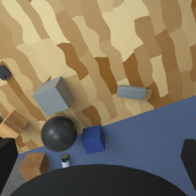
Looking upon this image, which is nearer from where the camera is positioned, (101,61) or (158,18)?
(158,18)

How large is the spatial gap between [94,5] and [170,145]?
263 millimetres

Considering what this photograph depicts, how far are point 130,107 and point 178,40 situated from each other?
11.6 centimetres

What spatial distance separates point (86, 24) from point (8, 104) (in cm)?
18.0

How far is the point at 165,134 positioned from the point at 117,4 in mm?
223

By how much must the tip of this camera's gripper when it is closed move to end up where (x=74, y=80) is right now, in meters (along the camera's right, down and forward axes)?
(-0.035, -0.056, 0.146)

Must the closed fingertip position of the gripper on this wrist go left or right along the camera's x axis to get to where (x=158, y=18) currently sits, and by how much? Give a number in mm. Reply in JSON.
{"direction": "right", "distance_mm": 72}

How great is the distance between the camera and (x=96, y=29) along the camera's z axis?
0.701 feet

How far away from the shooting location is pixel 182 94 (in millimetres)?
255

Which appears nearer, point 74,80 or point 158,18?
point 158,18

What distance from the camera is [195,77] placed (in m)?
0.240

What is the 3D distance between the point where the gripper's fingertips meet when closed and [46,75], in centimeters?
17.5

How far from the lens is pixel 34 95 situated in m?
0.225

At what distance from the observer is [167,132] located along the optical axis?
29.5cm

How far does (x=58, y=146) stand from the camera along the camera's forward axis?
9.61 inches

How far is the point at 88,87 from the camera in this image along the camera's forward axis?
0.839 ft

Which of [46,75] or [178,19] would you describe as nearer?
[178,19]

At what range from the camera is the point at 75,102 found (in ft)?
0.891

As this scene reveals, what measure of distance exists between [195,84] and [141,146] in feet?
0.472

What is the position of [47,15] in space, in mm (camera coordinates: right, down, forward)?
(-62, -103, 207)

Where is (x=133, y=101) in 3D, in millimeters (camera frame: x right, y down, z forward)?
(55, 6, 266)

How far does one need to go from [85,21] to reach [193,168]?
0.190 m

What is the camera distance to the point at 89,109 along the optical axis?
276 millimetres

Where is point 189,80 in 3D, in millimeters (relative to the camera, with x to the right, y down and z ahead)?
(133, -25, 244)
